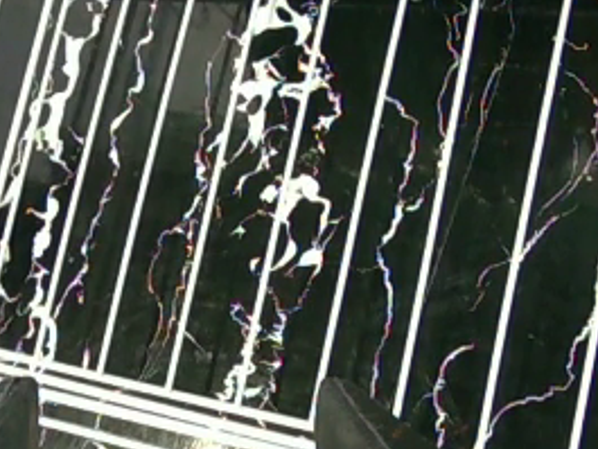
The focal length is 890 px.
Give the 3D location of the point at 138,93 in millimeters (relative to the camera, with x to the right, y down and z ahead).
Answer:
(-74, -60, 407)

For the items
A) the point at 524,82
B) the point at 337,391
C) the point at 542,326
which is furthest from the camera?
the point at 524,82

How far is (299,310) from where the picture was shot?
36.1cm

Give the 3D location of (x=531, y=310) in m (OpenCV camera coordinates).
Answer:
(0.085, 0.032, 0.340)

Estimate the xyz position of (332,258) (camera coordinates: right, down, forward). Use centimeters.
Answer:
(1.3, 1.4, 36.4)

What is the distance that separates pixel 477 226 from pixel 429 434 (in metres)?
0.082

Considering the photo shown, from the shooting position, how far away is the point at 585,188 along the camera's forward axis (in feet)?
1.139

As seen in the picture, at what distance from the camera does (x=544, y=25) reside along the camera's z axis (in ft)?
1.208

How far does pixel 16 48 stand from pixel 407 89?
0.638 ft

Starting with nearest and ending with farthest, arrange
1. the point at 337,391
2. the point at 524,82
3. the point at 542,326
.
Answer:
the point at 337,391 < the point at 542,326 < the point at 524,82

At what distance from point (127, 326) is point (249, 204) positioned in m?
0.074

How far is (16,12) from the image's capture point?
1.435ft

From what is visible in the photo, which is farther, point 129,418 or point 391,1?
point 391,1

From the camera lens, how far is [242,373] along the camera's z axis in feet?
1.179

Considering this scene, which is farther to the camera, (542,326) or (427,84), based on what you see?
(427,84)

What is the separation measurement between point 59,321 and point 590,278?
0.219 metres

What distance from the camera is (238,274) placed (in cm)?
37.1

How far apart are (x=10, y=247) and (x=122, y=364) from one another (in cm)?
8.3

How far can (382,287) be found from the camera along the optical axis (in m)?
0.355

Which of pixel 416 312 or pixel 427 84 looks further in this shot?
pixel 427 84

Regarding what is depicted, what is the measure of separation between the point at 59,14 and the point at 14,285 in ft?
0.446

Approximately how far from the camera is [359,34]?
387 millimetres

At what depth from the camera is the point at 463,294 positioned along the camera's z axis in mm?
347
